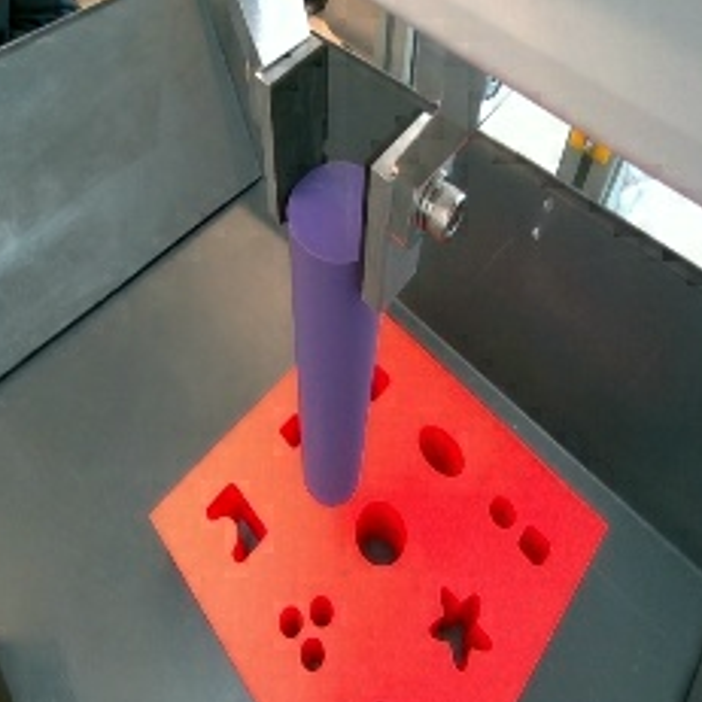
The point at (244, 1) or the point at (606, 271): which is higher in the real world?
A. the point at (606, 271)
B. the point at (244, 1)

B. the point at (244, 1)

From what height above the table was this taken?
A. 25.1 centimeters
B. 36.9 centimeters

B. 36.9 centimeters

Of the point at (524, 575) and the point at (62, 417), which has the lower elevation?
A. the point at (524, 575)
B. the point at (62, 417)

B. the point at (62, 417)

